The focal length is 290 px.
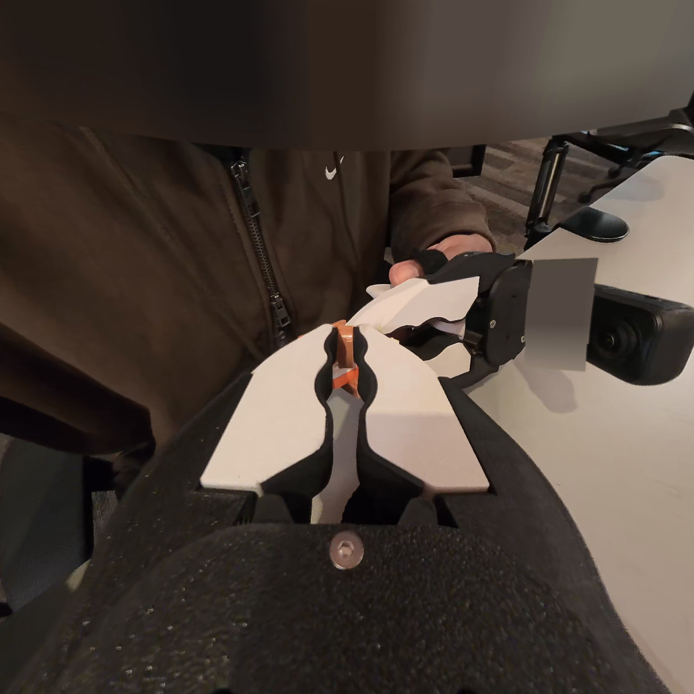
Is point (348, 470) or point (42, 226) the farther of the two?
point (348, 470)

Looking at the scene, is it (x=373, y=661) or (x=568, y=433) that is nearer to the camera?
(x=373, y=661)

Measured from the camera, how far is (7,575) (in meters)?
0.298

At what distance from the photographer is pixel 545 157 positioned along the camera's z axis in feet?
1.470

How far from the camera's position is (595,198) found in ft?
5.530

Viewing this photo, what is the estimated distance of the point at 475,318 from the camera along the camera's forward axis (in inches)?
8.09

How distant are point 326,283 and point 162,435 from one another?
18.7 centimetres

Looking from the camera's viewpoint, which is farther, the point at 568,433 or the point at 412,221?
the point at 412,221

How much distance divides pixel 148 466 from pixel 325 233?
0.234m

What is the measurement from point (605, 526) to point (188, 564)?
0.897ft

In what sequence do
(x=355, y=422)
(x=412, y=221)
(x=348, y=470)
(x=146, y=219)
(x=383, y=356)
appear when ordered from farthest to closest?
(x=412, y=221) → (x=355, y=422) → (x=348, y=470) → (x=146, y=219) → (x=383, y=356)

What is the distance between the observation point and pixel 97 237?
0.144 m

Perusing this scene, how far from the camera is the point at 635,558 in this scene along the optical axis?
7.55 inches

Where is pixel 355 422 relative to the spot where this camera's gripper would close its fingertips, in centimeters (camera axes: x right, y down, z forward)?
(0.8, 7.7, 12.0)

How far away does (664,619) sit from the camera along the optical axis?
17.4 centimetres

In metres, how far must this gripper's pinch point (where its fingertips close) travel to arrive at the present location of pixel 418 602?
0.111

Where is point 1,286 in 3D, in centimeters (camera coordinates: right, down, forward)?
(-14.7, -2.6, 12.4)

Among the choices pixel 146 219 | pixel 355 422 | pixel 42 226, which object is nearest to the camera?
pixel 42 226

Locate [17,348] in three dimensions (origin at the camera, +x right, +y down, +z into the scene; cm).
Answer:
(-16.4, 0.1, 14.5)

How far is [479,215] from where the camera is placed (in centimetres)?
27.7

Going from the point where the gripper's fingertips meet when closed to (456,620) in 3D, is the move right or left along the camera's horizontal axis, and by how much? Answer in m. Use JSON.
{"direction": "right", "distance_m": 0.016}

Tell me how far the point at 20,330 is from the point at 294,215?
0.170 m

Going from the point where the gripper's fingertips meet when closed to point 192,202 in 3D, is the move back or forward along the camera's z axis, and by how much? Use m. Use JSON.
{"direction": "forward", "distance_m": 0.021}

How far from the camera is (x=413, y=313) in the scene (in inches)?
6.71

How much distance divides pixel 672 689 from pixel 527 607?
240mm

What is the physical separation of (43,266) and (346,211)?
20.9 centimetres

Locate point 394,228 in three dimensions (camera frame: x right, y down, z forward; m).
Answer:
(0.055, -0.137, 0.336)
